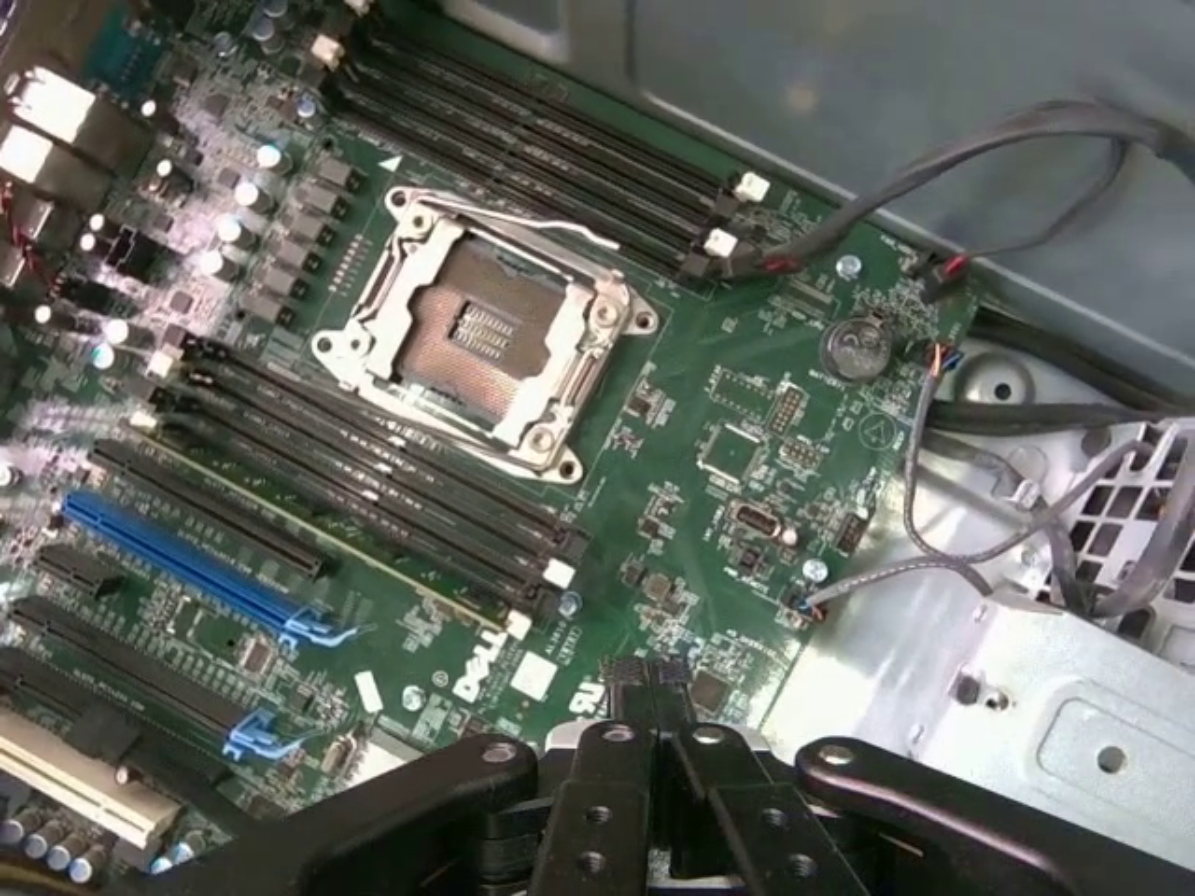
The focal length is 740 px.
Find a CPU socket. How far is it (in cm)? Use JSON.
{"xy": [482, 327], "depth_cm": 24.8}
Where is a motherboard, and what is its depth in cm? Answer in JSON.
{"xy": [404, 428], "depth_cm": 24.9}
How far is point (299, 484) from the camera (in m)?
0.247
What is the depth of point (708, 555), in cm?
24.5
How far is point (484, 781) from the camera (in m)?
0.094
